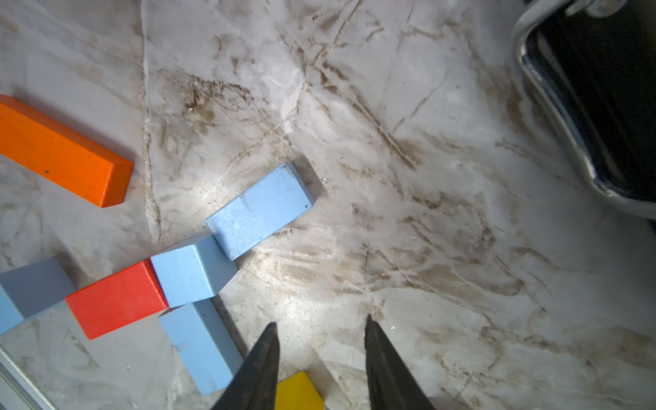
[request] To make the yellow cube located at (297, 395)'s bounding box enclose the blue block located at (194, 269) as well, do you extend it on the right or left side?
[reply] Left
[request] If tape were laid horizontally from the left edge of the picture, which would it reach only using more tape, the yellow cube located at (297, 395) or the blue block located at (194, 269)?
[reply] The yellow cube
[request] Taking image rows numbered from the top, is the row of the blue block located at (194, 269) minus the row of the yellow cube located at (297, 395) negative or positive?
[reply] Negative
